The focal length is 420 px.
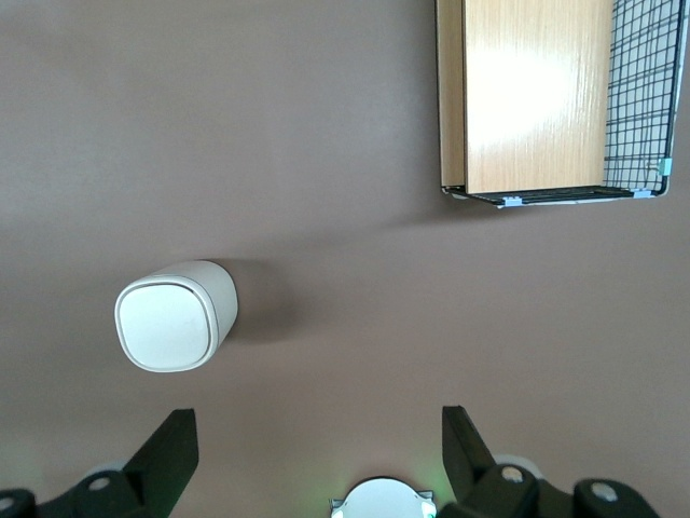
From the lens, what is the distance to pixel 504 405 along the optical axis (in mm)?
711

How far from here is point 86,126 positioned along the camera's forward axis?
63.2 centimetres

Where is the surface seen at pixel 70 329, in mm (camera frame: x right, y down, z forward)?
(-476, 120, 702)

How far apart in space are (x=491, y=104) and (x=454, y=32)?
12.5cm

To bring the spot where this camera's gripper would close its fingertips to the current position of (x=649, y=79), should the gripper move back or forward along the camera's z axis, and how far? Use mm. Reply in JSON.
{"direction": "forward", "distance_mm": 286}

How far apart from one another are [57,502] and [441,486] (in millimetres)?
783

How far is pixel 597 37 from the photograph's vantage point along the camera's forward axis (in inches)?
18.88

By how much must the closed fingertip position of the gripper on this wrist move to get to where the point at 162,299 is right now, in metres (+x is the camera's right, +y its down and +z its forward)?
(-0.234, -0.002, 0.382)

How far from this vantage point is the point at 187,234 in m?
0.66

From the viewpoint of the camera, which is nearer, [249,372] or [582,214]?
[582,214]

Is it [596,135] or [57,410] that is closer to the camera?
[596,135]

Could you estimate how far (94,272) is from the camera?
68.0 cm

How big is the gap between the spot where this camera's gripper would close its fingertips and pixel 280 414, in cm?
62.2

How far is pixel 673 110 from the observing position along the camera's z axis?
0.41 meters

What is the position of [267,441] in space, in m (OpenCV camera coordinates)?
(-0.146, 0.326, 0.739)

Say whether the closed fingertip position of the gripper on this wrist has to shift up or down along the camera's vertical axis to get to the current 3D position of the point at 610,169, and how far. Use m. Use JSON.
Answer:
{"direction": "up", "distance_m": 0.164}

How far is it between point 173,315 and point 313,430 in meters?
0.34

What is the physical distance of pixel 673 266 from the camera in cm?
65.4

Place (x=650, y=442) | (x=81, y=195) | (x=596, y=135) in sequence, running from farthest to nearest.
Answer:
(x=650, y=442), (x=81, y=195), (x=596, y=135)

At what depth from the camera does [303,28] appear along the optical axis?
595 millimetres

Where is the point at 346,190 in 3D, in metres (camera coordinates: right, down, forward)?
(-0.005, -0.107, 0.642)

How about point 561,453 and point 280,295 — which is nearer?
point 280,295

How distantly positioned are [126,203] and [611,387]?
2.815ft

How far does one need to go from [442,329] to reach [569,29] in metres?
0.45

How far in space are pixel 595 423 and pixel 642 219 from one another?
14.03 inches

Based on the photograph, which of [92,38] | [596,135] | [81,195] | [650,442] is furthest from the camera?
[650,442]

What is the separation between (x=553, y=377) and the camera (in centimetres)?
69.9
